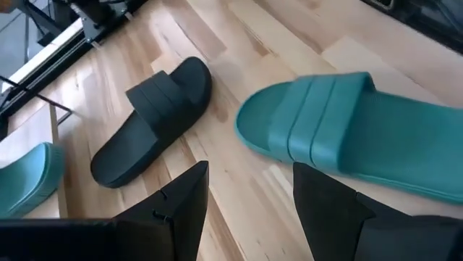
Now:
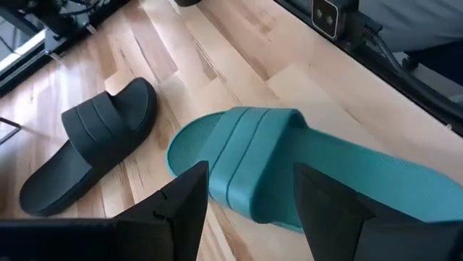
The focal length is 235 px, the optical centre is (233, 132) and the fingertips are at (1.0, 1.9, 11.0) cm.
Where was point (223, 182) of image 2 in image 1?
[305, 143]
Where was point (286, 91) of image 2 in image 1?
[342, 62]
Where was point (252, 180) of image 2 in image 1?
[337, 135]
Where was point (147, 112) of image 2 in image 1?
[205, 87]
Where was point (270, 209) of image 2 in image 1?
[353, 161]
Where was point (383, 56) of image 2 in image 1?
[445, 25]
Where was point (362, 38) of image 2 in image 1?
[416, 5]
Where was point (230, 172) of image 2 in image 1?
[311, 132]
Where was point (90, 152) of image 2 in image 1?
[157, 125]
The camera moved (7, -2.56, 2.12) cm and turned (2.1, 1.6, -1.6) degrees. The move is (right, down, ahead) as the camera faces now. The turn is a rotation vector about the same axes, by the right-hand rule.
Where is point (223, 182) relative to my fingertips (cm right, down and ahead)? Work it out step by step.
Match in image 1: (305, 143)
Lens distortion: small
Without the rotation = (305, 143) rotated by (-2.1, -1.6, 1.6) degrees = (298, 153)
Disparity in x = 298 - 223 = 75 px
Pixels from centre = 298 - 233 = 65 px
Depth = (focal length · move right - pixels from centre · move ahead) / disparity = (235 · 7 - 65 · 2.12) / 75 = (1645 - 137.8) / 75 = 1507.2 / 75 = 20.1 cm
Right of the camera = (x - centre x) · depth / focal length = (223 - 233) · 20.1 / 235 = -0.9 cm
Down from the camera = (y - centre y) · depth / focal length = (182 - 132) · 20.1 / 235 = 4.3 cm
Offset = (right, down, depth) - fingertips = (-0.9, 4.3, 20.1) - (1.0, 1.9, 11.0) = (-1.9, 2.4, 9.1) cm
Between the fingers? no
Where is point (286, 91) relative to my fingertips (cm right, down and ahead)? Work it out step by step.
Match in image 1: (342, 62)
Lens distortion: small
Without the rotation = (342, 62) rotated by (-2.1, -1.6, 1.6) degrees = (335, 75)
Disparity in x = 335 - 286 = 49 px
Pixels from centre = 335 - 233 = 102 px
Depth = (focal length · move right - pixels from centre · move ahead) / disparity = (235 · 7 - 102 · 2.12) / 49 = (1645 - 216.24) / 49 = 1428.76 / 49 = 29.2 cm
Right of the camera = (x - centre x) · depth / focal length = (286 - 233) · 29.2 / 235 = 6.6 cm
Down from the camera = (y - centre y) · depth / focal length = (91 - 132) · 29.2 / 235 = -5.1 cm
Offset = (right, down, depth) - fingertips = (6.6, -5.1, 29.2) - (1.0, 1.9, 11.0) = (5.6, -7.0, 18.2) cm
Between the fingers? no
